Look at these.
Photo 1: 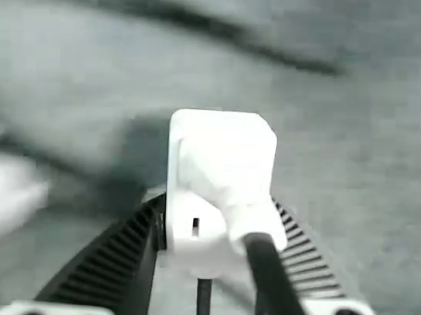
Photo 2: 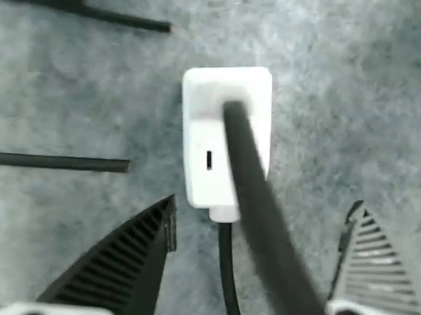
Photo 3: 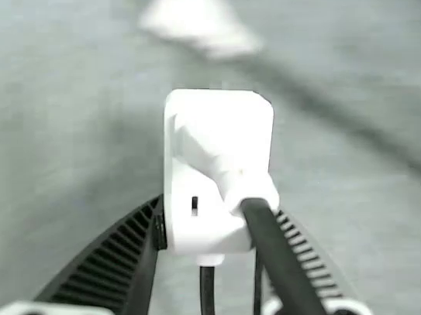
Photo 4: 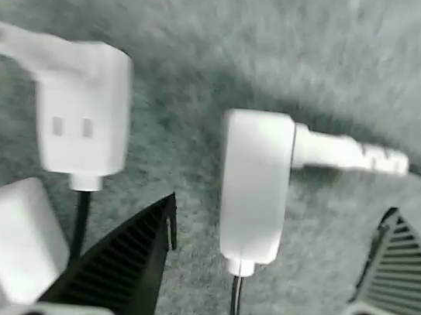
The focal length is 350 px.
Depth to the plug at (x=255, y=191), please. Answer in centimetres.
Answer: 11.1
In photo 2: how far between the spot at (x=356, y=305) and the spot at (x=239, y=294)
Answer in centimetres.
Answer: 8.2
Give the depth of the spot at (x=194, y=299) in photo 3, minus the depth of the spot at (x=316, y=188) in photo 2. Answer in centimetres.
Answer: 5.0
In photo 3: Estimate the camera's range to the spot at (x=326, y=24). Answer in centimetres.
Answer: 15.8
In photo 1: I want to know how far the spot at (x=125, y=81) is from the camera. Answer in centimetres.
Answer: 13.4
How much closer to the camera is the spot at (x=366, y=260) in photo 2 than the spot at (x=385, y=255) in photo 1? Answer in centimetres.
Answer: 8.1
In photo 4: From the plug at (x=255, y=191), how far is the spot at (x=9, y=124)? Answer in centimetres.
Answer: 11.1
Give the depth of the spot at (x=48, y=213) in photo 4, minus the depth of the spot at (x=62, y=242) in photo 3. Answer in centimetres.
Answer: -5.9
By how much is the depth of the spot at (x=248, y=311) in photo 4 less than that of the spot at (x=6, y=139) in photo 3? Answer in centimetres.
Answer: 5.5
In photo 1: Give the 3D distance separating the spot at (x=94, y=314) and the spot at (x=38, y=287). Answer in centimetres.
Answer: 13.5
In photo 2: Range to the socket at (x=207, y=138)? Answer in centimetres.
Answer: 12.9
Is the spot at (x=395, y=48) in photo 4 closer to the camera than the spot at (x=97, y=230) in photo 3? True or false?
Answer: True
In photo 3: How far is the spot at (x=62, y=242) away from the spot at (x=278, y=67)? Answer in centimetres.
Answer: 15.5
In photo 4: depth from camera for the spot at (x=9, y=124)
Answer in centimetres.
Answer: 14.9
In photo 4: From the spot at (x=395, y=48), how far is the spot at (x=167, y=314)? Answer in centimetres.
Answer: 13.7
